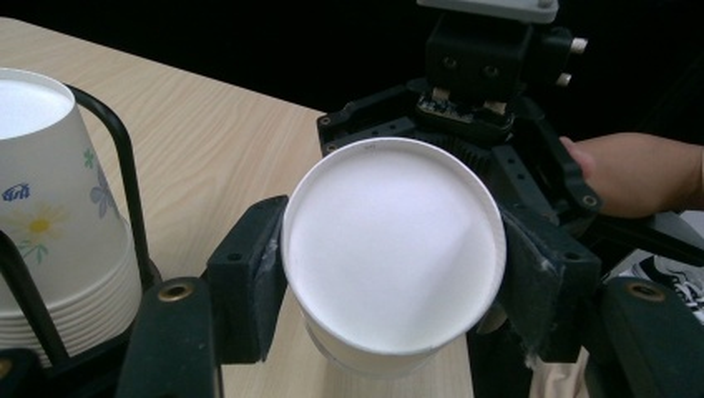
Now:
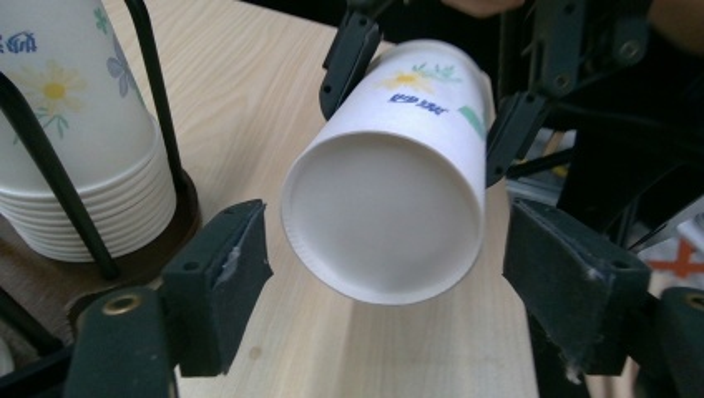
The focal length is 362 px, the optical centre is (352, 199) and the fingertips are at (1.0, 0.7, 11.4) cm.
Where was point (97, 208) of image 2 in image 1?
[63, 319]
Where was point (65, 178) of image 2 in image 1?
[37, 297]
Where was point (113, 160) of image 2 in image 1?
[86, 274]
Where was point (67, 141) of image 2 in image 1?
[44, 265]
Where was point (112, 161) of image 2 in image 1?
[84, 276]
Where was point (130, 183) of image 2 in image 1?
[99, 292]
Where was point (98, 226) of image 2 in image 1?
[62, 335]
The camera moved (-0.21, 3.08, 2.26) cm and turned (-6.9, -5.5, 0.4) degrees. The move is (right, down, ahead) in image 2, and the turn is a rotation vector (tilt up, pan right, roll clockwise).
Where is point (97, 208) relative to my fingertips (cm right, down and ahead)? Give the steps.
Same point in image 1: (63, 319)
Lens distortion: small
Without the rotation = (63, 319) rotated by (6.9, 5.5, -0.4) degrees = (124, 268)
Parallax in y = 268 - 208 = 60 px
Pixels from centre = 268 - 199 = 69 px
Depth = (focal length * move down - pixels from centre * move ahead) / parallax = (362 * 3.08 - 69 * 2.26) / 60 = (1114.96 - 155.94) / 60 = 959.02 / 60 = 16.0 cm
Right of the camera ~ -11.5 cm
Down from the camera ~ 0.4 cm
Offset = (right, down, depth) - fingertips = (-11.5, 0.4, 16.0) - (1.0, 0.7, 11.4) = (-12.5, -0.3, 4.6) cm
Between the fingers? no
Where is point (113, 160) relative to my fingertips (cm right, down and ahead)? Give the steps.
Same point in image 1: (86, 274)
Lens distortion: small
Without the rotation = (86, 274) rotated by (6.9, 5.5, -0.4) degrees = (140, 228)
Parallax in y = 228 - 160 = 68 px
Pixels from centre = 228 - 199 = 29 px
Depth = (focal length * move down - pixels from centre * move ahead) / parallax = (362 * 3.08 - 29 * 2.26) / 68 = (1114.96 - 65.54) / 68 = 1049.42 / 68 = 15.4 cm
Right of the camera = (x - centre x) * depth / focal length = (113 - 352) * 15.4 / 362 = -10.2 cm
Down from the camera = (y - centre y) * depth / focal length = (160 - 199) * 15.4 / 362 = -1.7 cm
Offset = (right, down, depth) - fingertips = (-10.2, -1.7, 15.4) - (1.0, 0.7, 11.4) = (-11.2, -2.4, 4.0) cm
Between the fingers? no
